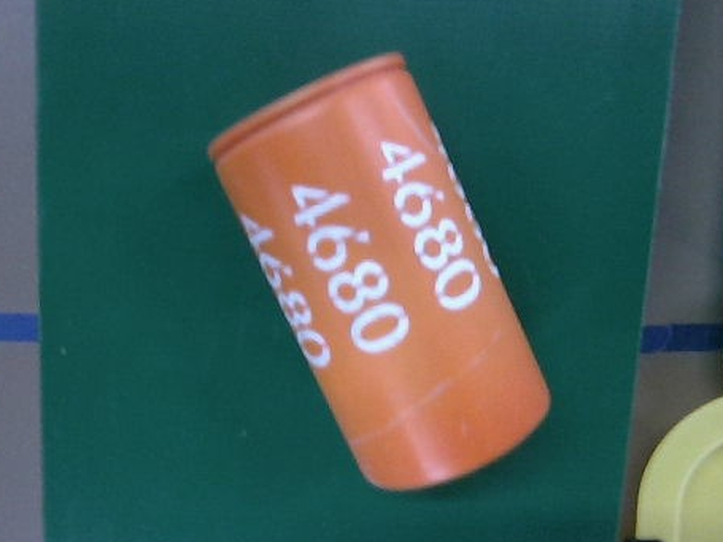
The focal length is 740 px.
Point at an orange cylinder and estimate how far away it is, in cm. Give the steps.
Position in the image: (337, 175)
Edge pixels: (298, 91), (475, 468)
Span in pixels = √((475 - 298)² + (468 - 91)²) = 416 px
Actual span ≈ 8.6 cm
Depth = focal length · actual span / span in pixels = 740 · 8.6 / 416 = 15.3 cm
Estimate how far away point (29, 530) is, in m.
0.270
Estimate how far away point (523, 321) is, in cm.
18.4
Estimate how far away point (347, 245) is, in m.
0.148
